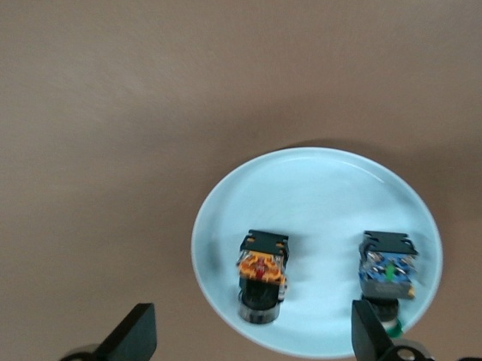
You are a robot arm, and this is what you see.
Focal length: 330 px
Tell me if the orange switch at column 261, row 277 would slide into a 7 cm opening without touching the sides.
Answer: yes
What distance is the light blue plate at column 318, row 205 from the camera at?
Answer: around 24.7 cm
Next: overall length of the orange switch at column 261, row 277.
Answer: around 7.0 cm
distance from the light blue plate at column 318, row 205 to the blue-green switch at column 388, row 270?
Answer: around 6.6 cm
